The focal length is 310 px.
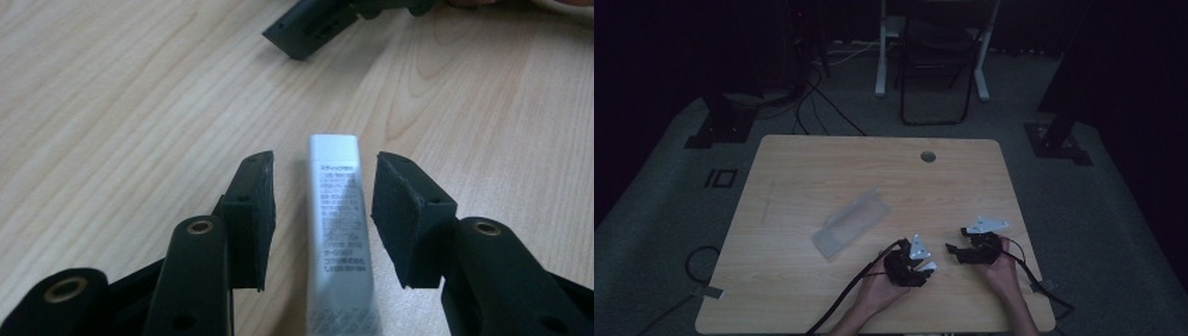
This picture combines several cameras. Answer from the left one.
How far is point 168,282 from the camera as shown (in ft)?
0.181

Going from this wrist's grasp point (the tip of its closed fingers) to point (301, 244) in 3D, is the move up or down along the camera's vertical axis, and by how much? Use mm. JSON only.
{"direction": "down", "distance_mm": 23}

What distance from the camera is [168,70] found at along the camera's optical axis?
0.155 meters

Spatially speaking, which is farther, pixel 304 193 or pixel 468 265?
pixel 304 193

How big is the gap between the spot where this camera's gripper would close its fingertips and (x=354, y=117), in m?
0.050

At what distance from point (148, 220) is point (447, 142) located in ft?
0.450

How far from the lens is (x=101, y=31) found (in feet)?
0.538

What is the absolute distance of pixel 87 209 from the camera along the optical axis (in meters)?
0.122

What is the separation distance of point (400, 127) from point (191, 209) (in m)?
0.102

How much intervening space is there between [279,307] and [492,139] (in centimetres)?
12.6

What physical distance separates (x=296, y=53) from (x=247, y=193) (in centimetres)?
10.1

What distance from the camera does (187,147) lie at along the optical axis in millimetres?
136

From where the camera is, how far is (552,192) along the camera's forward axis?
13.6cm

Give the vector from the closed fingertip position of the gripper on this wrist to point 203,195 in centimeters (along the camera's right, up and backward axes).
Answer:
(-4.8, -0.4, -1.3)

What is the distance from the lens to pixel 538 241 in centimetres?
12.6

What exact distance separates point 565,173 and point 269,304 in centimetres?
14.6

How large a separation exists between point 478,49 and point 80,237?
21.8 cm

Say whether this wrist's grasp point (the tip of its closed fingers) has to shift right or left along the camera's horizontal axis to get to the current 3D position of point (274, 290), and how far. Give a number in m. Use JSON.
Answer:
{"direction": "left", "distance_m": 0.018}

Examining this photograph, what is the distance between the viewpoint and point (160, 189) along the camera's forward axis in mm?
127

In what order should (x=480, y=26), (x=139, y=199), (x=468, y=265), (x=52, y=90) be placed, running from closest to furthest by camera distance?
(x=468, y=265)
(x=139, y=199)
(x=52, y=90)
(x=480, y=26)

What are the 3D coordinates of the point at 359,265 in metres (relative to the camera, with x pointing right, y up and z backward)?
(0.017, -0.027, -0.085)

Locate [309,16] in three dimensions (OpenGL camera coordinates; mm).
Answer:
(5, 68, -134)

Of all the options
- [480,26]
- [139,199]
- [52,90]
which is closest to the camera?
[139,199]

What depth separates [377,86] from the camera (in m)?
0.157

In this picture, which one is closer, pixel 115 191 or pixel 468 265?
pixel 468 265

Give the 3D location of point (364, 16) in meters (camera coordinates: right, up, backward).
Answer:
(0.029, 0.066, -0.131)

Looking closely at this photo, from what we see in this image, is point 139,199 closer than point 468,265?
No
